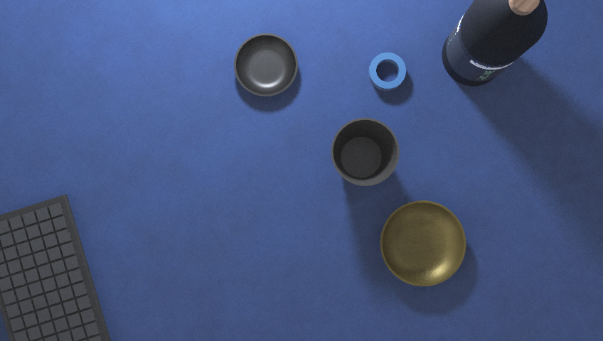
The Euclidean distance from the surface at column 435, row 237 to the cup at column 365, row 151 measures 15 centimetres.
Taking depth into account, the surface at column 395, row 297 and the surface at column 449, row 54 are 34 centimetres apart.
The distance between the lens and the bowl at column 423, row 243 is 129 centimetres.
